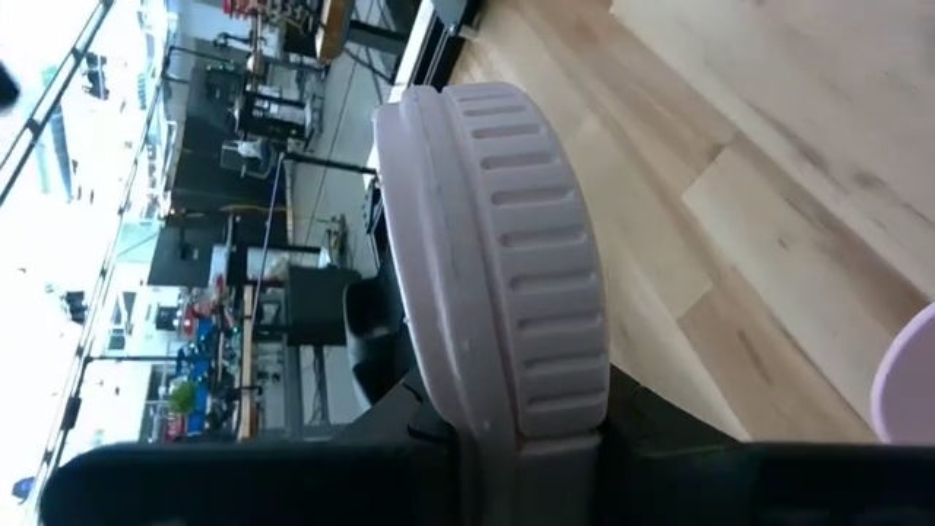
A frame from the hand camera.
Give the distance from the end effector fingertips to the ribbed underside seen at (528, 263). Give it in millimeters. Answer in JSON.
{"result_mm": 47}
